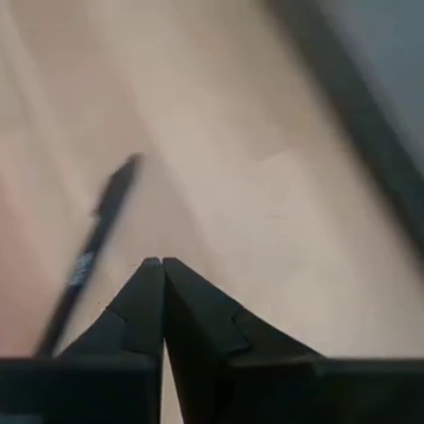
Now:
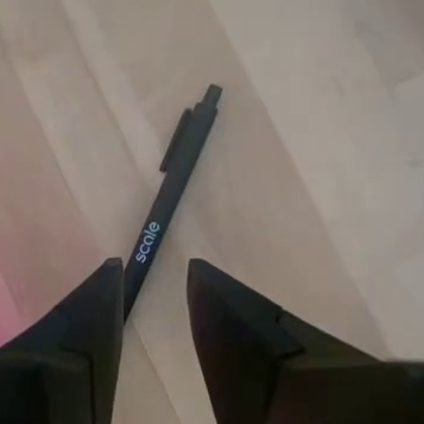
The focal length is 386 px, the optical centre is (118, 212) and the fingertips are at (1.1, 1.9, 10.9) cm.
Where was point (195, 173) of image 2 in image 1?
[118, 218]
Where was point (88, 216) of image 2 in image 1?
[36, 248]
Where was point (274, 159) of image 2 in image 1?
[176, 209]
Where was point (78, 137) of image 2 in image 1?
[30, 187]
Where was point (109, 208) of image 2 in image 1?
[52, 242]
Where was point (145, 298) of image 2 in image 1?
[77, 314]
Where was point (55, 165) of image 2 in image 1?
[11, 208]
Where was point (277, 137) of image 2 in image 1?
[178, 193]
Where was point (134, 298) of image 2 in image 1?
[66, 317]
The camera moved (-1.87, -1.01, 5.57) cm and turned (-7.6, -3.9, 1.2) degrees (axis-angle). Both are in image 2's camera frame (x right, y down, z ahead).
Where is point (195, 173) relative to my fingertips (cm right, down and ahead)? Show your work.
Same point in image 1: (118, 218)
Lens distortion: small
With the camera's turn undone = (118, 218) rotated by (7.6, 3.9, -1.2) degrees = (144, 166)
Shift in x = 144 - 195 = -51 px
Pixels from centre = 144 - 118 = 26 px
Depth = (focal length * move right - pixels from centre * move ahead) / shift = (386 * (-1.87) - 26 * 5.57) / (-51) = (-721.82 - 144.82) / (-51) = -866.64 / (-51) = 17.0 cm
Right of the camera = (x - centre x) * depth / focal length = (195 - 118) * 17.0 / 386 = 3.4 cm
Down from the camera = (y - centre y) * depth / focal length = (173 - 212) * 17.0 / 386 = -1.7 cm
Offset = (right, down, depth) - fingertips = (3.4, -1.7, 17.0) - (1.1, 1.9, 10.9) = (2.3, -3.6, 6.1) cm
Would closing now pinch that exact spot? no
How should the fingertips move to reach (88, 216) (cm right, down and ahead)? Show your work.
Same point in image 1: (36, 248)
Lens distortion: small
With the camera's turn undone = (36, 248) rotated by (7.6, 3.9, -1.2) degrees = (64, 198)
Shift in x = 64 - 88 = -24 px
Pixels from centre = 64 - 118 = -54 px
Depth = (focal length * move right - pixels from centre * move ahead) / shift = (386 * (-1.87) - (-54) * 5.57) / (-24) = (-721.82 - (-300.78)) / (-24) = -421.04 / (-24) = 17.5 cm
Right of the camera = (x - centre x) * depth / focal length = (88 - 118) * 17.5 / 386 = -1.4 cm
Down from the camera = (y - centre y) * depth / focal length = (216 - 212) * 17.5 / 386 = 0.2 cm
Offset = (right, down, depth) - fingertips = (-1.4, 0.2, 17.5) - (1.1, 1.9, 10.9) = (-2.5, -1.7, 6.6) cm
Would closing now pinch that exact spot? no
